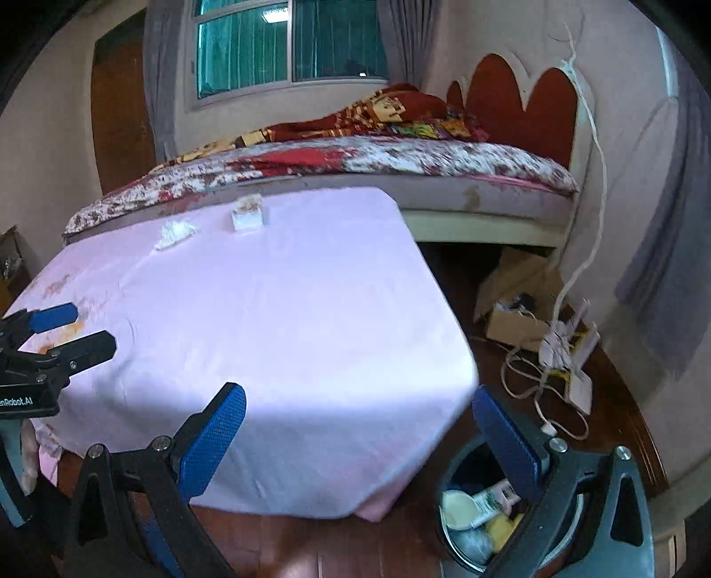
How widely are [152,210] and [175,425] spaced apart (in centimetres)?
72.3

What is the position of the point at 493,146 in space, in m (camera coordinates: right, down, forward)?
(0.420, -0.496, 0.670)

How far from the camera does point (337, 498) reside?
0.316m

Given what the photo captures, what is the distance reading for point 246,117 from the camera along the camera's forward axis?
5.228 feet

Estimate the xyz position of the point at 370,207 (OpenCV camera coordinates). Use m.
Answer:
(0.023, -0.184, 0.490)

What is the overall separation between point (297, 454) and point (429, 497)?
409mm

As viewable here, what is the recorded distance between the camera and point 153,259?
38.4 cm

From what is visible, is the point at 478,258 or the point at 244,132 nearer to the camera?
the point at 478,258

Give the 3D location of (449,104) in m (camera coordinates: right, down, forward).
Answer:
(0.517, -1.147, 1.182)

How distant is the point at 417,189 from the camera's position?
0.662 metres

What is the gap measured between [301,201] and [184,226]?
0.816 feet

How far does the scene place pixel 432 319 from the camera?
242 mm

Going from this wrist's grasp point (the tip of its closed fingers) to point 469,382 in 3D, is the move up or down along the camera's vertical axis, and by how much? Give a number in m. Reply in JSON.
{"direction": "down", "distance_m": 0.023}

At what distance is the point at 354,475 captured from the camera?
0.263 m

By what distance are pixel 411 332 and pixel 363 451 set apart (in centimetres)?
12.0

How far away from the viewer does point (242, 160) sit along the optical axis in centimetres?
60.0

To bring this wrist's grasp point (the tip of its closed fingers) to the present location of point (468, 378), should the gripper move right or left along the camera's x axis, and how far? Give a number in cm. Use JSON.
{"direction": "right", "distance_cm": 8.4}

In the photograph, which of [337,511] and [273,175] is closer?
[337,511]

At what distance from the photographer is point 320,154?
0.632m

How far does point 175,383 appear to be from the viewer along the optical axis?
0.627 ft

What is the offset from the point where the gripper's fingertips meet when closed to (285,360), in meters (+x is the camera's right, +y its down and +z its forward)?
(-0.060, 0.008, 0.082)

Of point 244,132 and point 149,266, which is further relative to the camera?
point 244,132

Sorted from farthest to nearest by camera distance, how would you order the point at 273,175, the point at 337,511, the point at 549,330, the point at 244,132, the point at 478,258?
1. the point at 244,132
2. the point at 478,258
3. the point at 549,330
4. the point at 273,175
5. the point at 337,511

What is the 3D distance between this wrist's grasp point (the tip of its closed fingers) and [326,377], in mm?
76

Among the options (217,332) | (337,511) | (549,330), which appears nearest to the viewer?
(217,332)

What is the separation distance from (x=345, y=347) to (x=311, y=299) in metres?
0.075

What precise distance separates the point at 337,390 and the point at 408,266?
180mm
